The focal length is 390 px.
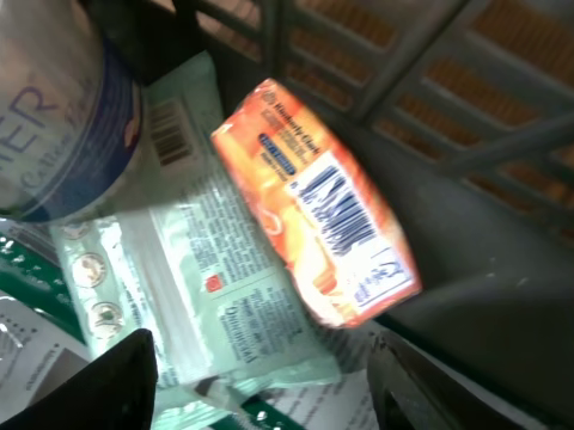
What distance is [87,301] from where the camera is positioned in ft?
0.445

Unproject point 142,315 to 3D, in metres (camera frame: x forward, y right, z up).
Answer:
(0.136, -0.052, -0.036)

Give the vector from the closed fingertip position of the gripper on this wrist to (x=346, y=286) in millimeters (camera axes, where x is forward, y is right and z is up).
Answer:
(17, 25, 13)

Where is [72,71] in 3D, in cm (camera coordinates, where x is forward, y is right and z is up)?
(9.4, -5.4, 3.6)

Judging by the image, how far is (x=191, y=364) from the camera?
5.26 inches

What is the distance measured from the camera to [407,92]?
0.108 m

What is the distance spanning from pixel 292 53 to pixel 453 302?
4.49 inches

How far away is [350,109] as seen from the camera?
0.451ft

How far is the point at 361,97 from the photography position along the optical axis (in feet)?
0.408

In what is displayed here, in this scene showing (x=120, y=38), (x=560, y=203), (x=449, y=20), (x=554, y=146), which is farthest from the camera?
(x=120, y=38)

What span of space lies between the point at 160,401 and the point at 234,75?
4.94 inches

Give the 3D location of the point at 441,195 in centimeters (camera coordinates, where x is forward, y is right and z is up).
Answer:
(15.7, 6.1, 0.8)

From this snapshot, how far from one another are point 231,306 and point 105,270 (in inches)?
1.88

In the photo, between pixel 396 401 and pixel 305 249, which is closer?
pixel 396 401

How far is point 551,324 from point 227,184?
0.457 feet

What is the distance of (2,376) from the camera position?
0.492 feet

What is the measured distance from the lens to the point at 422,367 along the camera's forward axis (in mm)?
75

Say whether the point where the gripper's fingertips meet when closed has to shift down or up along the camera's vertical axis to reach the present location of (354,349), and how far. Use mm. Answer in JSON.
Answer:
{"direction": "down", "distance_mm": 19}

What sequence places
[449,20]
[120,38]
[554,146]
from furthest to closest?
[120,38] > [554,146] > [449,20]

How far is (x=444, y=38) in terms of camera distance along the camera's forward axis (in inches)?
3.15

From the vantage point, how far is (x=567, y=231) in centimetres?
13.8

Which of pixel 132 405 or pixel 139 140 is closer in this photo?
pixel 132 405

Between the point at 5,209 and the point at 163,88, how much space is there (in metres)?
0.074

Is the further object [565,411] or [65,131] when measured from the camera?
[565,411]

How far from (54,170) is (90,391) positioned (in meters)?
0.067

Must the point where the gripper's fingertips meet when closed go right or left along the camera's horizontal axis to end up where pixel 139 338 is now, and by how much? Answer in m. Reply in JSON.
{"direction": "left", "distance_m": 0.025}

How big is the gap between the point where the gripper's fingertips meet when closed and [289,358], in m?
0.049
